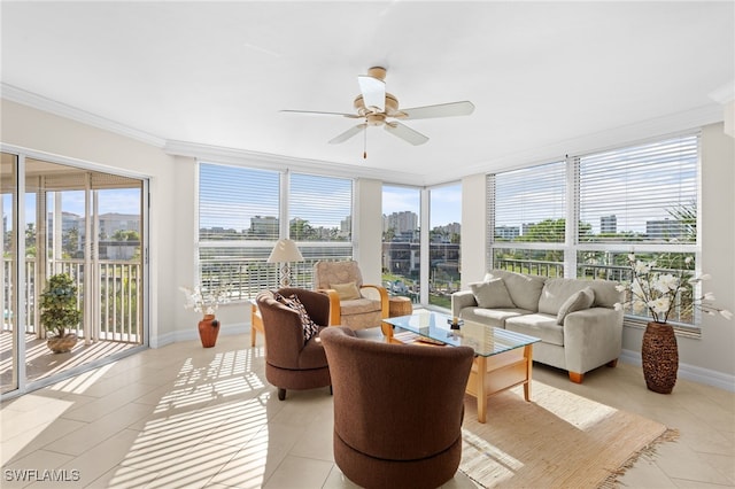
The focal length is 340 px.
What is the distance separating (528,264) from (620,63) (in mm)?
3020

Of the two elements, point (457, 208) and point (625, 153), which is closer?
point (625, 153)

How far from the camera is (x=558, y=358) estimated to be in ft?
10.8

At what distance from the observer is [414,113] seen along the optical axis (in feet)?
7.95

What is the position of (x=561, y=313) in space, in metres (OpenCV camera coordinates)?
(1.91, 0.69, 3.40)

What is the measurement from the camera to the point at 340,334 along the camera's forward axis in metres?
1.80

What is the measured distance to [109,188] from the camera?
377cm

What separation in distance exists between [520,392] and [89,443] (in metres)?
3.22

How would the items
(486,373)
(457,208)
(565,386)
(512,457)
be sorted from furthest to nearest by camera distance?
(457,208), (565,386), (486,373), (512,457)

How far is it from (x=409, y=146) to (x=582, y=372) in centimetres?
303

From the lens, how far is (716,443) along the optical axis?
2.26 m

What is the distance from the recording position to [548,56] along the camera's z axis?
2.21 metres

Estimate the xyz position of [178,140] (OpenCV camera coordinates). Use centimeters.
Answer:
(-230, -127, 418)

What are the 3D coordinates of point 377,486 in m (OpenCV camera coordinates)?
(0.05, 1.18, 1.68)

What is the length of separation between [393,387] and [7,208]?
11.6ft

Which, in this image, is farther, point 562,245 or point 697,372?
point 562,245

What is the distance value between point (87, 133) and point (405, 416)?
3.86m

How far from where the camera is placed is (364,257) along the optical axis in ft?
19.0

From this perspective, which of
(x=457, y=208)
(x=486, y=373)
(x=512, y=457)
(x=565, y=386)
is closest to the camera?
(x=512, y=457)

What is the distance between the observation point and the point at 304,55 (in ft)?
7.23

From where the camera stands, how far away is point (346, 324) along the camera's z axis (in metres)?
4.40

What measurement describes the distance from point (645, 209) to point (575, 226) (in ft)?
2.43

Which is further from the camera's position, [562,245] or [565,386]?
[562,245]
